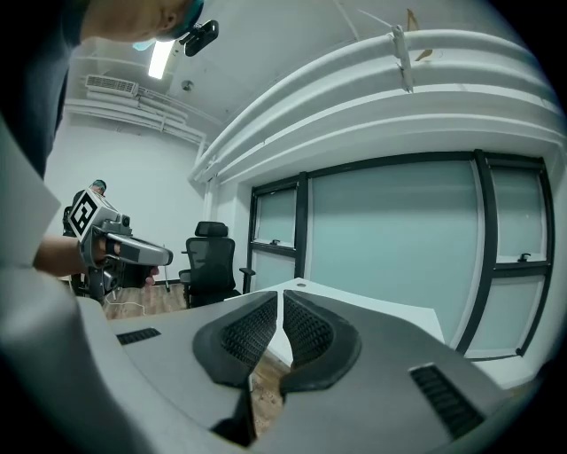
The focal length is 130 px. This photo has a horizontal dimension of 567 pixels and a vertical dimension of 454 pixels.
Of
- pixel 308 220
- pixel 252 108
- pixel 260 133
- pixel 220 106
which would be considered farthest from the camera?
pixel 220 106

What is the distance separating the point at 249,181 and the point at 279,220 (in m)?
0.690

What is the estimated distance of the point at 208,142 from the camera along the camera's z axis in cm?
206.0

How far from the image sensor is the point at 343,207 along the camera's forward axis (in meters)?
1.202

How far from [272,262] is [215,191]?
159.0 cm

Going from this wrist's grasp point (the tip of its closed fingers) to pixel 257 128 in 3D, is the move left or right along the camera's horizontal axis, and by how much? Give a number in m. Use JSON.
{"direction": "left", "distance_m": 0.224}

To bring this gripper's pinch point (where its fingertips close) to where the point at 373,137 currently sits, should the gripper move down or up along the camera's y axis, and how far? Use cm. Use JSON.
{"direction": "up", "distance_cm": 65.9}

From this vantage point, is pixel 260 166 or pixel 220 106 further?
pixel 220 106

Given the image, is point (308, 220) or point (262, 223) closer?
point (308, 220)

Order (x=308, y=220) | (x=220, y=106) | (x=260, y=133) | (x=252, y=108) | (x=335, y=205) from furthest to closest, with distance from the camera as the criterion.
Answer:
1. (x=220, y=106)
2. (x=308, y=220)
3. (x=335, y=205)
4. (x=260, y=133)
5. (x=252, y=108)

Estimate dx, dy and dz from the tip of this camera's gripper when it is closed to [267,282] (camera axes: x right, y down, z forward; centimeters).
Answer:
(-20.7, 76.0, 169.3)

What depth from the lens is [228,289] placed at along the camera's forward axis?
1.321 meters

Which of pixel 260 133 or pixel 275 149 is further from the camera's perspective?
pixel 275 149

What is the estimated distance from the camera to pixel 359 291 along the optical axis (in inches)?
40.91

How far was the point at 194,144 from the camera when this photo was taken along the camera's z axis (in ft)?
6.988

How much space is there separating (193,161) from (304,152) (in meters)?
2.276

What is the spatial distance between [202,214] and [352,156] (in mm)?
2596

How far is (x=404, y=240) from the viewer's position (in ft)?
2.746

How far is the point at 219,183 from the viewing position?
2268mm

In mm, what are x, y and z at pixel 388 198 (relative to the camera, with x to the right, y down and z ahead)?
(876, -223, 936)

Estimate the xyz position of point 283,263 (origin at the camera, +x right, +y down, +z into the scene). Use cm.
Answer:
(-0.1, 48.7, 163.8)

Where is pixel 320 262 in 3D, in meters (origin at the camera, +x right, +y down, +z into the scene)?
(0.383, 0.392, 1.326)

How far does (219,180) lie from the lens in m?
2.236

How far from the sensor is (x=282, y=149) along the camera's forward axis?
131.2cm

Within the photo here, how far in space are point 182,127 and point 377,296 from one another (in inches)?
133.83

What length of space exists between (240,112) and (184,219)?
2132 millimetres

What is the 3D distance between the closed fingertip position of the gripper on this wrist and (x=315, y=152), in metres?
1.190
